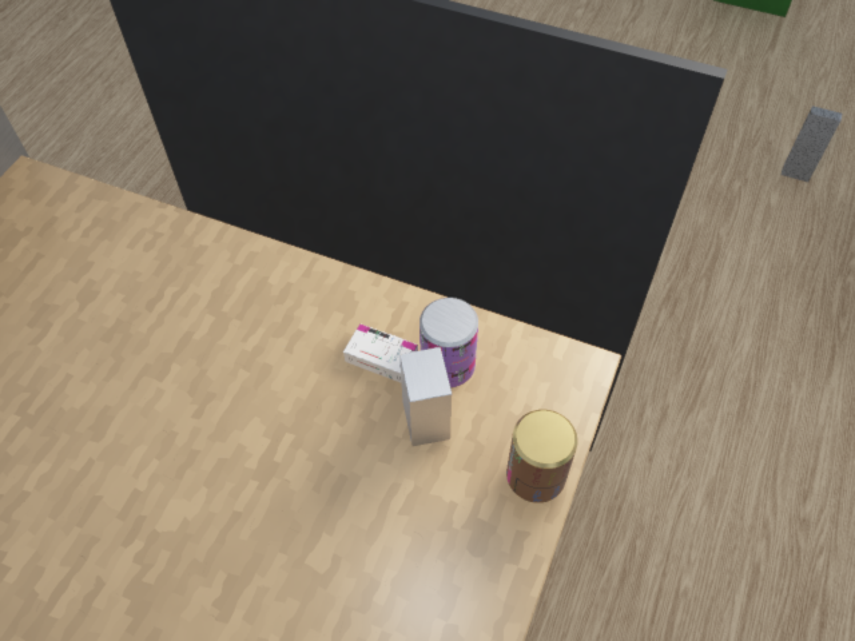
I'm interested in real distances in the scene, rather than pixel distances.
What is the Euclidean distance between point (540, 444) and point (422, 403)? 0.14 m
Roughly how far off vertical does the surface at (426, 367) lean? 90°
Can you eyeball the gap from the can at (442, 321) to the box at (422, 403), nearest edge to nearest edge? 0.01 m
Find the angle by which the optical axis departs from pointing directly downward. 34°
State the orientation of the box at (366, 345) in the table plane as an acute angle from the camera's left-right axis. 24°
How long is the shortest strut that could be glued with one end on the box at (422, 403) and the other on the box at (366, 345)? 0.03 m
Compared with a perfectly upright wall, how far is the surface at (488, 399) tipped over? 90°
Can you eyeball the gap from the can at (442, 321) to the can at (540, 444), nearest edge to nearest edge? 0.12 m
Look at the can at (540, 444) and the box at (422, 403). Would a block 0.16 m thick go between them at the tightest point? no
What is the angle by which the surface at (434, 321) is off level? 0°
